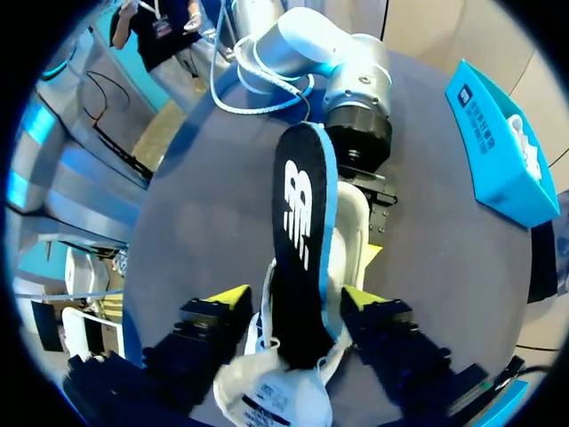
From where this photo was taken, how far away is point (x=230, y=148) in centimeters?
29.7 cm.
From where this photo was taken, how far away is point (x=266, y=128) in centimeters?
30.2 cm.
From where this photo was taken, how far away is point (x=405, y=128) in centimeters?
28.5 cm.
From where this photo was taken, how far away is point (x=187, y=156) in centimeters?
30.3 cm.
